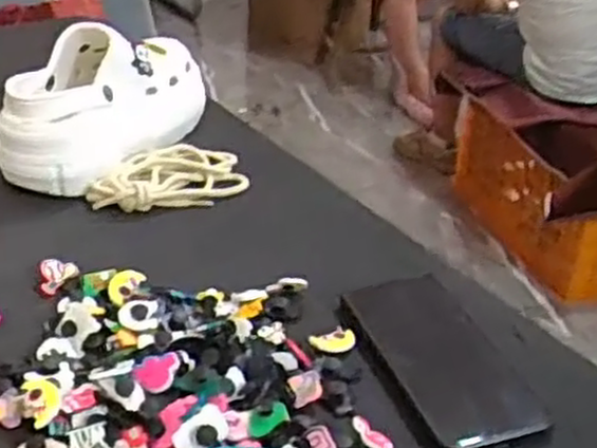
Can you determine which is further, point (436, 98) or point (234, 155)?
point (436, 98)

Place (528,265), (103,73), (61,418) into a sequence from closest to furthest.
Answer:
1. (61,418)
2. (103,73)
3. (528,265)

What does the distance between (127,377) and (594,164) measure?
4.856 ft

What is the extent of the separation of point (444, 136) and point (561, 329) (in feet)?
2.769

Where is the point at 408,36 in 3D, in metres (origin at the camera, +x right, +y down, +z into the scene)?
(0.385, -0.657, 2.884)

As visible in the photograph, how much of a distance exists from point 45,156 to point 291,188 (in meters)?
0.210

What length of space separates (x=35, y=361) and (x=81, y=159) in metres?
0.247

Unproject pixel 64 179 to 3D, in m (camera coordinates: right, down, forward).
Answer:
(-0.200, -0.038, 0.707)

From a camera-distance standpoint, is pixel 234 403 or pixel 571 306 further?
pixel 571 306

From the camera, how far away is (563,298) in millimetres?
1936

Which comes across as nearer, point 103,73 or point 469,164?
point 103,73

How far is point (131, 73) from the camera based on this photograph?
76.5 cm

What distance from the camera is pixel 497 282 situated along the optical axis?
2069 millimetres

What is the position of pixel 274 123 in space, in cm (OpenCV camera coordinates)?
(-7.8, -32.4, 264.8)

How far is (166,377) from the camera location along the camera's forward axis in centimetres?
48.8

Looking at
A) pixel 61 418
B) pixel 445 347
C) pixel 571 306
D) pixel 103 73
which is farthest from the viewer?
pixel 571 306

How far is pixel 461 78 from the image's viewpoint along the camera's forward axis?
2.260 m

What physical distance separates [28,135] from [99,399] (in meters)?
0.313

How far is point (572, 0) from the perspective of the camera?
2015 millimetres

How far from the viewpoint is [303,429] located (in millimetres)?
471

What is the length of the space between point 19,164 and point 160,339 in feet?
0.866

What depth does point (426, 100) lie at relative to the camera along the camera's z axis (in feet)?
8.853

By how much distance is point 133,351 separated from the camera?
508 millimetres
